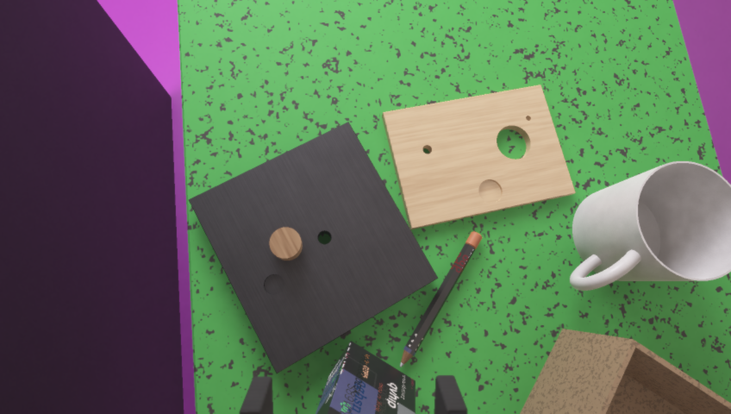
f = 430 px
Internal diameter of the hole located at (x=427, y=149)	0.9 centimeters
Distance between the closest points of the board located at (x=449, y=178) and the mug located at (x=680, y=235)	1.2 centimeters
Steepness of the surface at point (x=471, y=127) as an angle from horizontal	0°
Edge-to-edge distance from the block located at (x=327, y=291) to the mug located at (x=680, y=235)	10.6 centimeters
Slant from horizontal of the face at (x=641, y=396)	0°
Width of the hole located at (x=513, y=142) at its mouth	3.3 centimeters
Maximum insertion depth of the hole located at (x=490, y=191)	0.3 centimeters
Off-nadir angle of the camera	13°
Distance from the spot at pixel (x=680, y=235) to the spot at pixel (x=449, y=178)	20.8 centimeters
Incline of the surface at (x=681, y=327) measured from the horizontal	0°
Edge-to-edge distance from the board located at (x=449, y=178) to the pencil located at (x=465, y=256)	1.4 centimeters
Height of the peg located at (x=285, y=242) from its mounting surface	2.2 centimeters
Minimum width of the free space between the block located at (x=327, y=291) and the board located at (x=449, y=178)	0.4 centimeters
